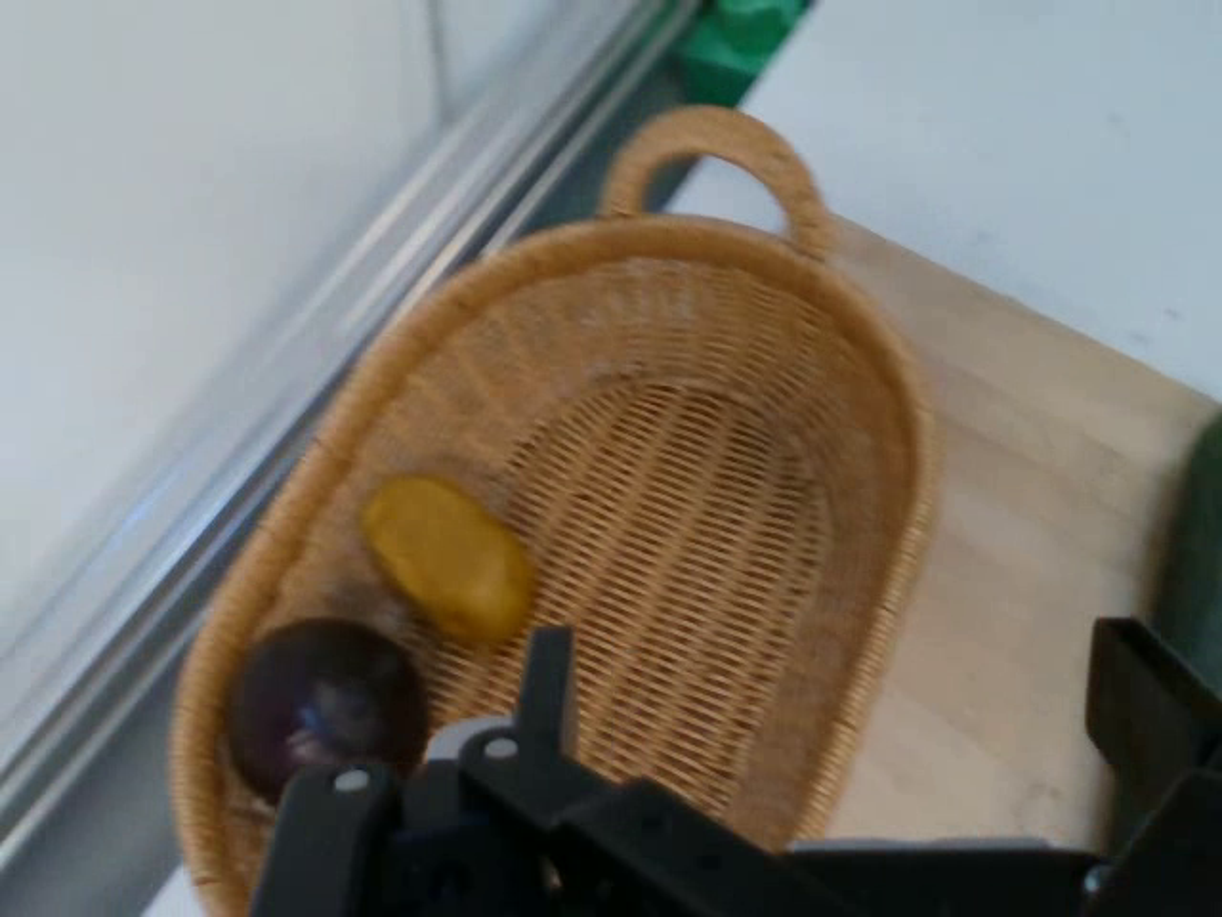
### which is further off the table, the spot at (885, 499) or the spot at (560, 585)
spot at (885, 499)

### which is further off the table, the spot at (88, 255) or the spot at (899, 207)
spot at (88, 255)

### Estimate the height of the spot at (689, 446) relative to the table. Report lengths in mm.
19

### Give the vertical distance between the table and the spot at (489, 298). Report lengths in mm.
79

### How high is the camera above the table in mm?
462

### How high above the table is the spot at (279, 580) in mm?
73

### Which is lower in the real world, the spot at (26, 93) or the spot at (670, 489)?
spot at (670, 489)

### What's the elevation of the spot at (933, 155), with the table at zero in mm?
0

